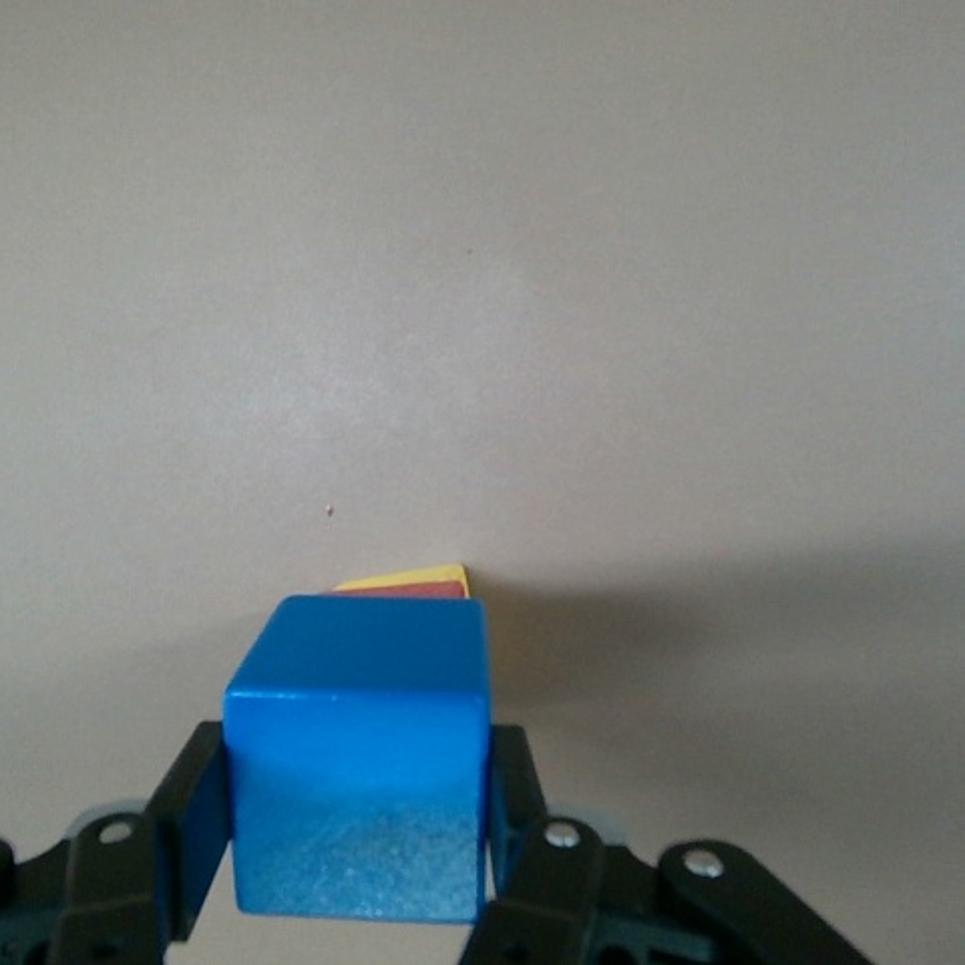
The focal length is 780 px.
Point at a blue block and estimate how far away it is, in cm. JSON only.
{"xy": [356, 702], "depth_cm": 14.2}
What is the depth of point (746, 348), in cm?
28.9
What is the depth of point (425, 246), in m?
0.303
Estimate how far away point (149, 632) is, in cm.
31.8
